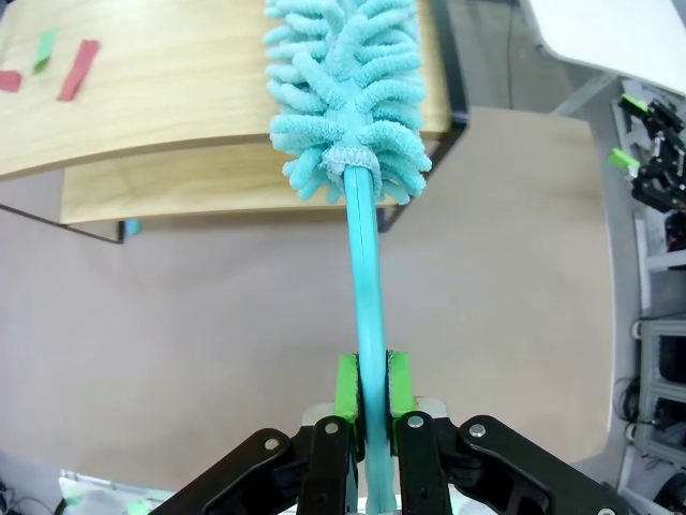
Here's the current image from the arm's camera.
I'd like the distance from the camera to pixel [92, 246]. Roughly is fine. roughly 53 cm
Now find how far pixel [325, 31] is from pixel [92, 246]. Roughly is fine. roughly 56 cm
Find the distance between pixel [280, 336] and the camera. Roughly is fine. roughly 53 cm
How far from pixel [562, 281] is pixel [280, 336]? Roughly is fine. roughly 44 cm
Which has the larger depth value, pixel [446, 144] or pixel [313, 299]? pixel [313, 299]
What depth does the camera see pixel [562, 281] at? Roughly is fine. roughly 56 cm
